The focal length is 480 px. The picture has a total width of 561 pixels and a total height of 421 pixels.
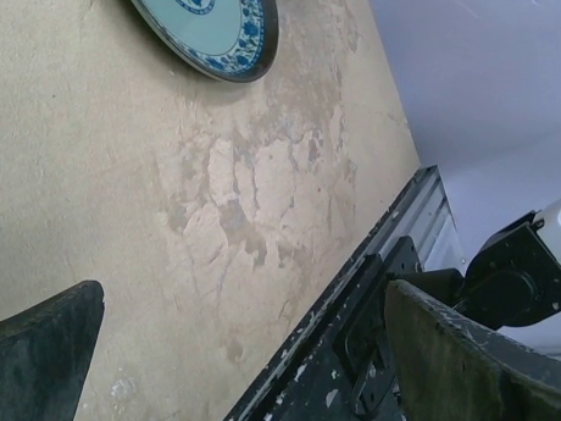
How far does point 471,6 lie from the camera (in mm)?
573

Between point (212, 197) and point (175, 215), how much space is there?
0.033m

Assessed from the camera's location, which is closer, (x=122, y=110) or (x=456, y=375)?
(x=456, y=375)

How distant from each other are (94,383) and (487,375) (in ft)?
0.524

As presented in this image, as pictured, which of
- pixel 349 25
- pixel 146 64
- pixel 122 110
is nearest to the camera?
pixel 122 110

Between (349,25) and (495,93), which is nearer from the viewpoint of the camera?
(349,25)

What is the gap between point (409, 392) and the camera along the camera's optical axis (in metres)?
0.124

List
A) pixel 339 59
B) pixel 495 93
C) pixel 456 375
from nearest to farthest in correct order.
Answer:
pixel 456 375
pixel 339 59
pixel 495 93

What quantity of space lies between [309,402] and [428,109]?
0.456m

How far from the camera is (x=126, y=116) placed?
23.1 cm

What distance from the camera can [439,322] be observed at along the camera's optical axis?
4.19 inches

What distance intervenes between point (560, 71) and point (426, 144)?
17.6 cm

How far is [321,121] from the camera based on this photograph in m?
0.411

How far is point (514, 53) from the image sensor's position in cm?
57.2

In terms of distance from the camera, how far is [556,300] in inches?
12.71

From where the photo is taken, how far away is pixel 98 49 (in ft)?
0.735

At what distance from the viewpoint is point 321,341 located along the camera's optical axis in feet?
1.096

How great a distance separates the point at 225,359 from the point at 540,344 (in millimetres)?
595

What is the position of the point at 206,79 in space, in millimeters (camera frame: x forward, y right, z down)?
(290, -45, -80)

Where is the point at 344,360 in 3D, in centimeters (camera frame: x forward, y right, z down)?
(34.5, 4.6, 10.9)

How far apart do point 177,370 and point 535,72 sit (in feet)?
1.798

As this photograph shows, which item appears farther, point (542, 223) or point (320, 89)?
point (320, 89)

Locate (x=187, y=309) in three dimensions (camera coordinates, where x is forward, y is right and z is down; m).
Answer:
(0.240, -0.047, 0.050)
